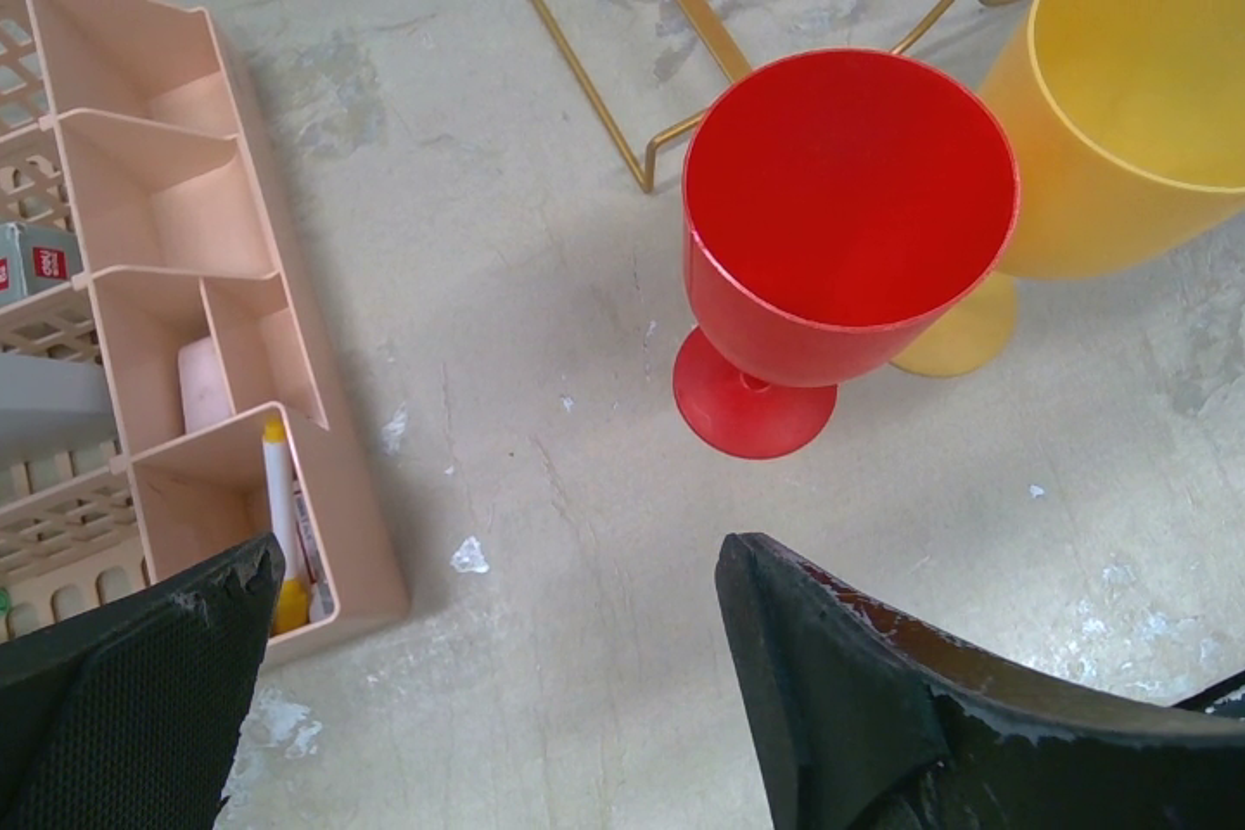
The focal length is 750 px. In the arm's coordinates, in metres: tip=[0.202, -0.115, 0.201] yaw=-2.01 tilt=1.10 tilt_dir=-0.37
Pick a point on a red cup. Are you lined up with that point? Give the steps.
Red cup: pixel (851, 165)
Going straight down, the gripper lands at: (586, 591)
Error right in the picture ~ 0.092 m
Error up in the picture ~ 0.122 m
Picture right, in the arm's axes = (cos(yaw), sin(yaw)) = (cos(-2.01), sin(-2.01)) = (-0.425, -0.905)
Picture up, in the arm's axes = (-sin(yaw), cos(yaw)) = (0.905, -0.425)
Move = error right * picture right + error up * picture up = 0.092 * (-0.425, -0.905) + 0.122 * (0.905, -0.425) = (0.071, -0.135) m
Goal = tip + move = (0.202, -0.115) + (0.071, -0.135) = (0.273, -0.250) m
Distance to move = sqrt(0.071**2 + (-0.135)**2) = 0.153 m
Lined up (within 0.02 m)? 0.153 >= 0.02, so no
